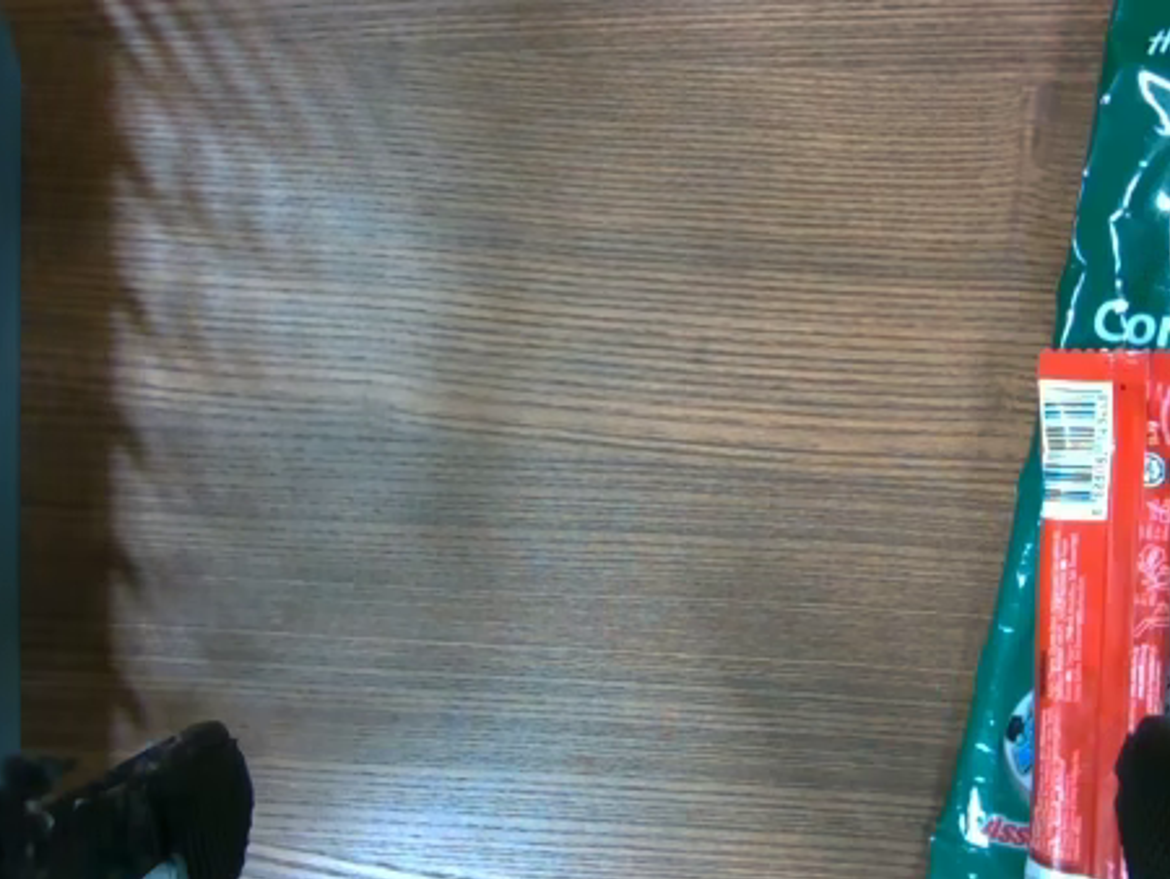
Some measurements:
Would the centre of the photo get closer to the barcode strip if the barcode strip were nudged slightly leftward?
Options: no | yes
yes
Which side, left or right, should the arm veer to deliberately nudge the barcode strip?
Options: right | left
right
